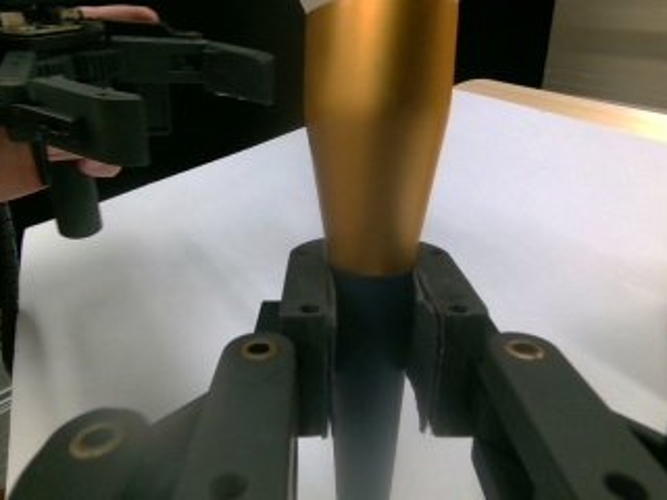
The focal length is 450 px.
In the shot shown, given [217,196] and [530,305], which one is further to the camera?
[217,196]

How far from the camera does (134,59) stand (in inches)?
8.48

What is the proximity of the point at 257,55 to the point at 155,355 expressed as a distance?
0.180 metres

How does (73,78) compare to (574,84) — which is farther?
(574,84)

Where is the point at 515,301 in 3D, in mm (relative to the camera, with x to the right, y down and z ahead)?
(103, 29, 256)

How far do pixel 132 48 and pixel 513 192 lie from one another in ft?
0.895

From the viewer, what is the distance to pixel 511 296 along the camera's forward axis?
0.850 ft

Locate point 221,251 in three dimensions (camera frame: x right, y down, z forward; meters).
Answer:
(-0.086, 0.001, 0.348)

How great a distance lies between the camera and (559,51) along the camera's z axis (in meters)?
1.477

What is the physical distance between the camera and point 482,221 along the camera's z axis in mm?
321

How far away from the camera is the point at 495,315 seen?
250 millimetres

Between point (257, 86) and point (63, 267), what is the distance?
25.1 centimetres

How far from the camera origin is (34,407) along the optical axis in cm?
25.1

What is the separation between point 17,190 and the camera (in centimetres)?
23.9

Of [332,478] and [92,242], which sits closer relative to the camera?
[332,478]

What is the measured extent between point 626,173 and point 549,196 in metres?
0.064

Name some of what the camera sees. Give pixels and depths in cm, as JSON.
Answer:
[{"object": "gold ferrule", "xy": [380, 126], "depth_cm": 6.4}]

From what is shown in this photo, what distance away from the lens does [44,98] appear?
0.475 feet
